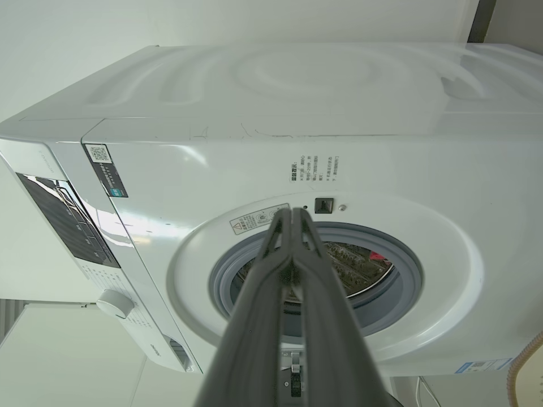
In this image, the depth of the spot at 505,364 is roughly 23.1 inches.
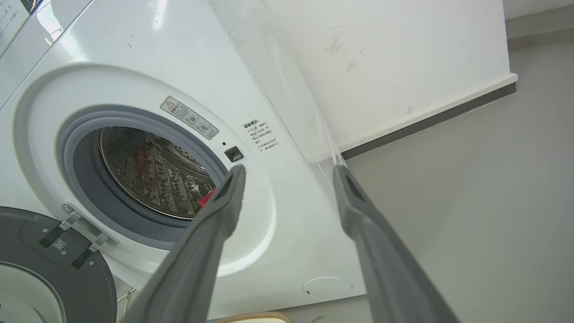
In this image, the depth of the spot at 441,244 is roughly 21.3 inches.
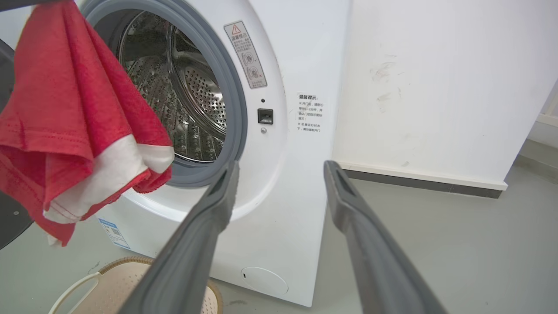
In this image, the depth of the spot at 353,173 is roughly 38.0 inches.
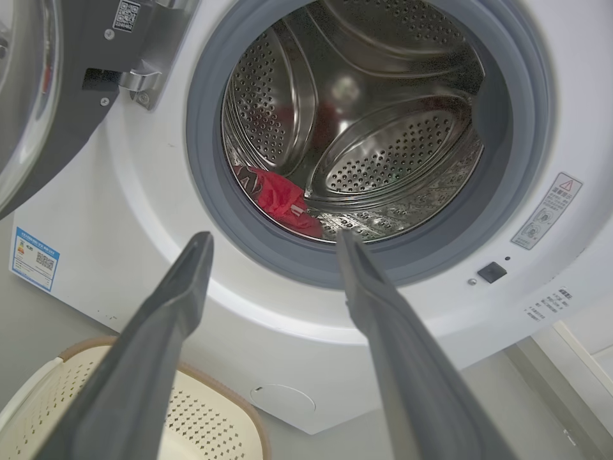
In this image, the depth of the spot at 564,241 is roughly 12.9 inches.
